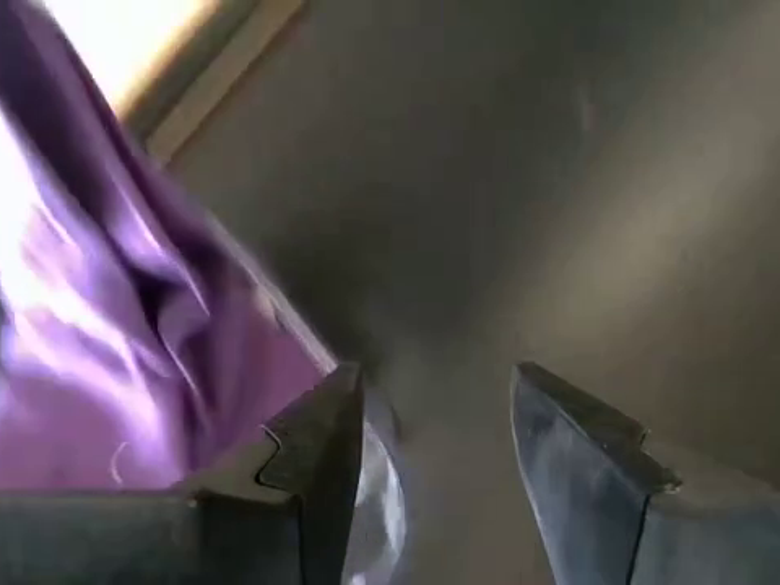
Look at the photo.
1. Looking at the image, is the purple towel near (134,374) situated on the gripper's left or right? Reply in plain English.
The answer is left.
2. 3.1cm forward along the gripper axis — would that still leave it short of the purple towel near (134,374)? Write 1 for yes and 0 for no.
1
